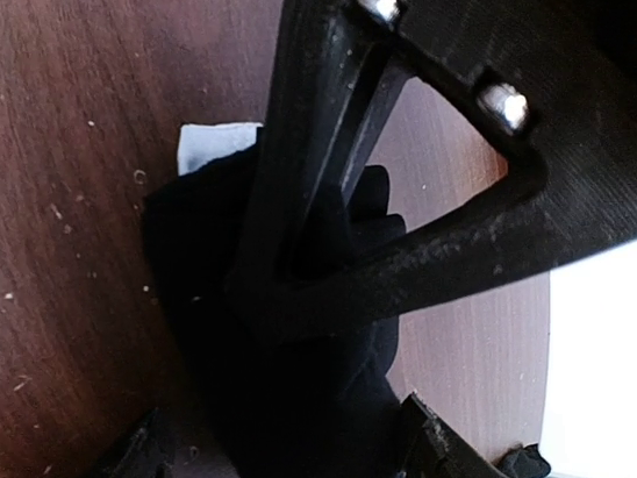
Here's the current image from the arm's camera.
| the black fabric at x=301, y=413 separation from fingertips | 1.3 cm |
